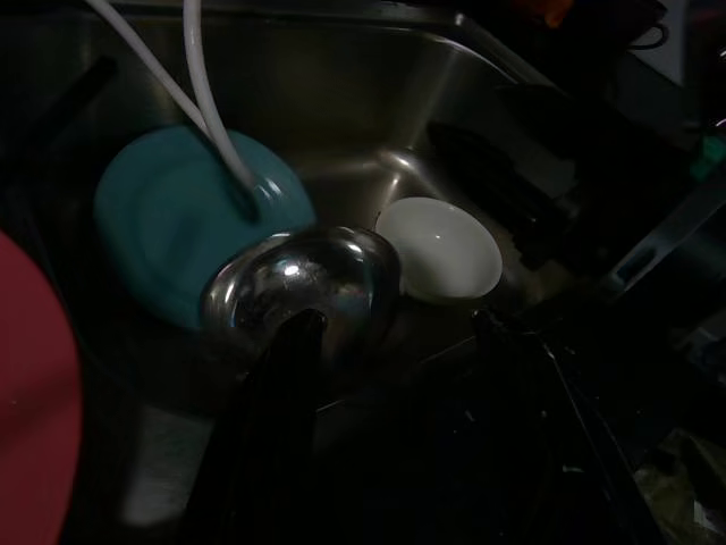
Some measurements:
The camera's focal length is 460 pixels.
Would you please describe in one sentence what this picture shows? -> A dimly lit metal sink holds a teal dish, a shiny metal bowl and a small white bowl, with dark gripper fingers in the foreground and part of a red round object at the left edge.
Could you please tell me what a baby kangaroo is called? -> A baby kangaroo is called a joey.
checking depth order, the teal plate near 171,227 or the white bowl near 441,243 nearer the camera? Answer in JSON. -> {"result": "teal plate"}
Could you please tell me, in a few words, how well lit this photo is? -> Very dim and dark
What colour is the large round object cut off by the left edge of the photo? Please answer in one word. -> Red
